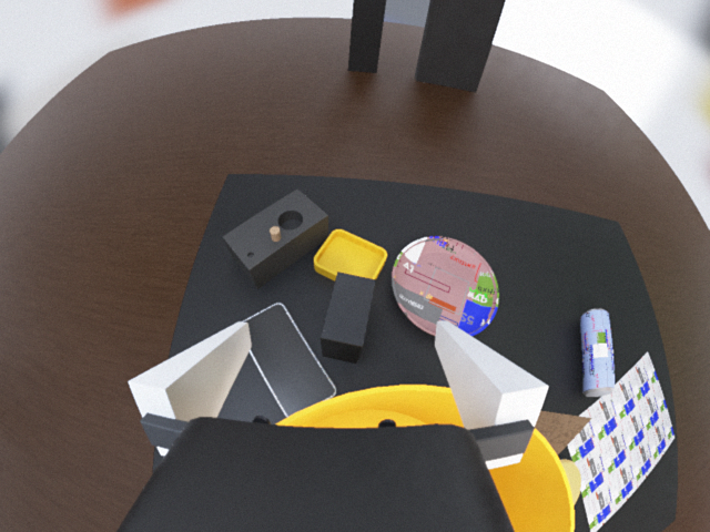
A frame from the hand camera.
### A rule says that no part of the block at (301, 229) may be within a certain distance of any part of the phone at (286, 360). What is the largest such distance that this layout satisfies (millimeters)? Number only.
35

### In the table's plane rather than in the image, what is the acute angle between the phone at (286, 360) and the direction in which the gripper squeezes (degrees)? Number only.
56

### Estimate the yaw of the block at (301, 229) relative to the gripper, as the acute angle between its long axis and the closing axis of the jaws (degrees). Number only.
44

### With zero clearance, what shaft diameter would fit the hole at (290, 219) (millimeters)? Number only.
35

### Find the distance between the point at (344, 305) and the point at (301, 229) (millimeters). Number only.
133

